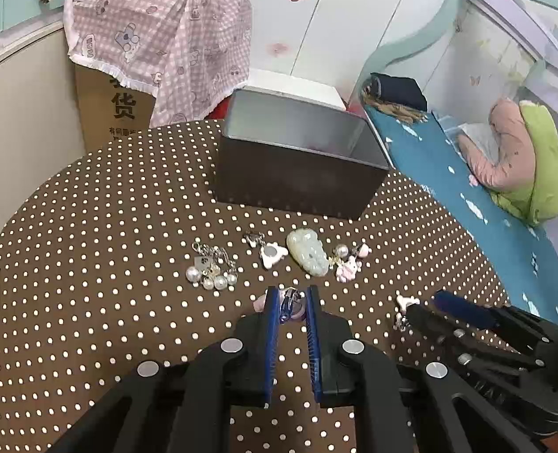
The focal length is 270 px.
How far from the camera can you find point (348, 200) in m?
0.241

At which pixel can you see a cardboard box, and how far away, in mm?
[103,105], 759 mm

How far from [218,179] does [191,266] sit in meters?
0.074

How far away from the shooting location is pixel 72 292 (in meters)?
0.151

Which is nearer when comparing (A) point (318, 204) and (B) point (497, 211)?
(A) point (318, 204)

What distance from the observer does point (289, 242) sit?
220mm

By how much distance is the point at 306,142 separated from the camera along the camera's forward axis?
0.978 feet

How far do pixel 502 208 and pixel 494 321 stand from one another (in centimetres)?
130.3

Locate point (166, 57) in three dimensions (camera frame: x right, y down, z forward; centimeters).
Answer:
(-31.6, -46.3, 60.0)

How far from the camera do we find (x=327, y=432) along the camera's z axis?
136 millimetres

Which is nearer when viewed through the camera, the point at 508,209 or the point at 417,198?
the point at 417,198

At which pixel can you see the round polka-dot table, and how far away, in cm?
(86, 239), 18.0 cm

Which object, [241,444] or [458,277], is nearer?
[241,444]

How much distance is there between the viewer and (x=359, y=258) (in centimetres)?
23.5

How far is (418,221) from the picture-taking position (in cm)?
29.1

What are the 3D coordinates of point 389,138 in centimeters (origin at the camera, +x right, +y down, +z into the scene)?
(47.5, -38.4, 107.1)

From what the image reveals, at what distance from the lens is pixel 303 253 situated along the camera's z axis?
0.702 ft

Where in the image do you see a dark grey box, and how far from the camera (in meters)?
(298, 164), 0.208 meters

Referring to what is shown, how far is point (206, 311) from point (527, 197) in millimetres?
1480

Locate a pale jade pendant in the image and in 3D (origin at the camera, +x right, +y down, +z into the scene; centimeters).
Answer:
(307, 250), at (2.3, 1.9, 21.6)

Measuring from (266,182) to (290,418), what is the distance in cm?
17.6
